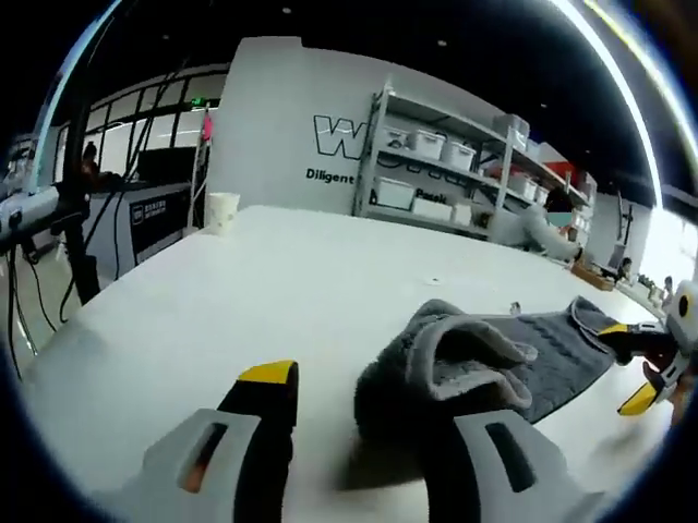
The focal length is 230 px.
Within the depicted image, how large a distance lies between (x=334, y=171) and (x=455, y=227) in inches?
57.94

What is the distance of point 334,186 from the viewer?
249.3cm

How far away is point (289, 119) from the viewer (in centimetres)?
209.9

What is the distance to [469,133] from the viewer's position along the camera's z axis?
87.03 inches

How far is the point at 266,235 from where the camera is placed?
0.478 metres

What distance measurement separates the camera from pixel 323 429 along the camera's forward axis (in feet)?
0.368

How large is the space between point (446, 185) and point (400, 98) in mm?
1327

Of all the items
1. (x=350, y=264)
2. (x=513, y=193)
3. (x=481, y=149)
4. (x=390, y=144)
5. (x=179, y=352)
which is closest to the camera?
(x=179, y=352)

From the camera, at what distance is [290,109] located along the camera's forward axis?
2.057 m

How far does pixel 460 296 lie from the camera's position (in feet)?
1.124

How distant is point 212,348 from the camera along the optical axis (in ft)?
0.505

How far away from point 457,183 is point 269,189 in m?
2.308

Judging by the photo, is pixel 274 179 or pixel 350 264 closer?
pixel 350 264

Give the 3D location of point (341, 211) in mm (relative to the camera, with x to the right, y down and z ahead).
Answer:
(-131, -560, 2603)

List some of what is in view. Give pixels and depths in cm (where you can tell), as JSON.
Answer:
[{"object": "towel", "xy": [469, 365]}, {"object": "white table", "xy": [273, 294], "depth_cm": 25.6}, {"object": "paper cup", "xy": [221, 210], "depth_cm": 40.8}, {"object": "person", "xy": [540, 223], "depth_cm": 120.6}]

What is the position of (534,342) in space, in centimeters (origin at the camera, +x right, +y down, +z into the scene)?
(23.4, 10.5, 21.5)

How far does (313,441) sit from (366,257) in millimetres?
370
